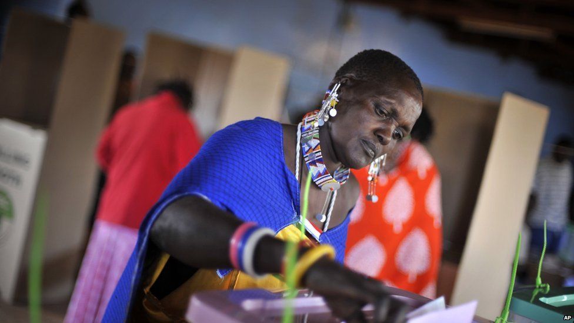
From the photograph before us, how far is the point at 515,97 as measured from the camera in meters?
3.38

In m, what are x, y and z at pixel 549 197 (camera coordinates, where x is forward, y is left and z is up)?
(5.68, -2.70, -0.37)

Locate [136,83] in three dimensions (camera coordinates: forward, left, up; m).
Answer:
(5.96, 1.62, 0.84)

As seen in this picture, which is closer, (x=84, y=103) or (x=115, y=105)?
(x=84, y=103)

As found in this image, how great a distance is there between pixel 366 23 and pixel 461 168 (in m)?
4.06

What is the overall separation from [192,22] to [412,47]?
10.2 feet

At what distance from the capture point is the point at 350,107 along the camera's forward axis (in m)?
1.25

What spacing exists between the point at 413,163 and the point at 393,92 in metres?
1.82

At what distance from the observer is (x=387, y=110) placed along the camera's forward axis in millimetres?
1184

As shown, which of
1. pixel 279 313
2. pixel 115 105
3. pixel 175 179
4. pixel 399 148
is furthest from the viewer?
pixel 115 105

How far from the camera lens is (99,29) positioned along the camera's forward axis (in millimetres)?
3742

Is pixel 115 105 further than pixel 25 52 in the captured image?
Yes

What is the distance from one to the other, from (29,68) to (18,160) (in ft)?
2.51

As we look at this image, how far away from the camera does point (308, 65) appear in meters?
7.53

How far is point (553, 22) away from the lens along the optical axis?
6.09 metres

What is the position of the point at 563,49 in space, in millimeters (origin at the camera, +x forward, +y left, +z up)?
(7102, -3558, 1444)

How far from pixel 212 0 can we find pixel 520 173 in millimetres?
4913

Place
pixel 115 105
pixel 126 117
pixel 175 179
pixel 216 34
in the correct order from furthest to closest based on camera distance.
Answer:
pixel 216 34 > pixel 115 105 > pixel 126 117 > pixel 175 179

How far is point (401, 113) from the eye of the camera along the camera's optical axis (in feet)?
3.88

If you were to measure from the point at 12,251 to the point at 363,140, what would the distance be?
10.8ft

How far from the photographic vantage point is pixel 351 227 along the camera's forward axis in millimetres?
2625

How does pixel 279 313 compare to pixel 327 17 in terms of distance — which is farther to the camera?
pixel 327 17

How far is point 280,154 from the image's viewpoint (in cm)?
122
